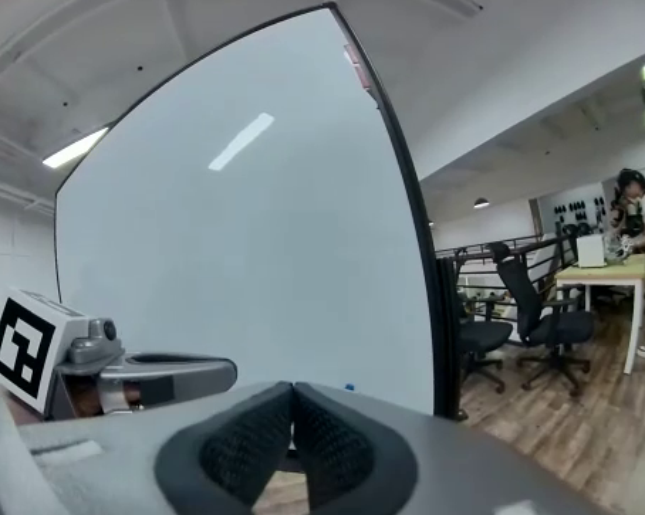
- foreground pick, point x=327, y=375 vs point x=193, y=100: Point x=327, y=375
- point x=401, y=369 depth value: 293 millimetres
- further back: point x=270, y=284 or point x=446, y=136: Point x=446, y=136
